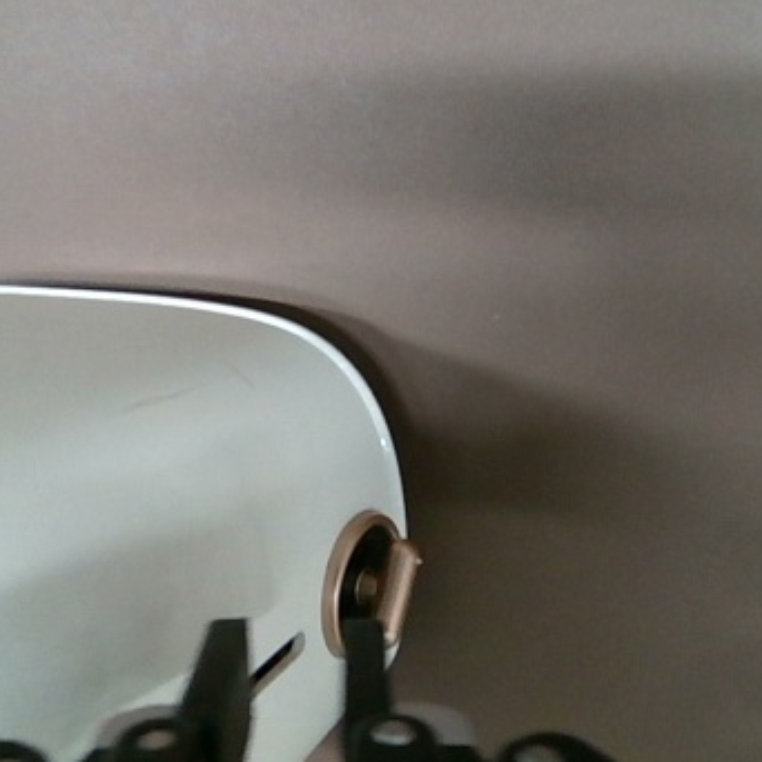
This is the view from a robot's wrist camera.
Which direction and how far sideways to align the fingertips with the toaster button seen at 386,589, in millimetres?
right: 18 millimetres
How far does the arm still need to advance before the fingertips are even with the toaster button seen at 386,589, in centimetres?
7.3 centimetres
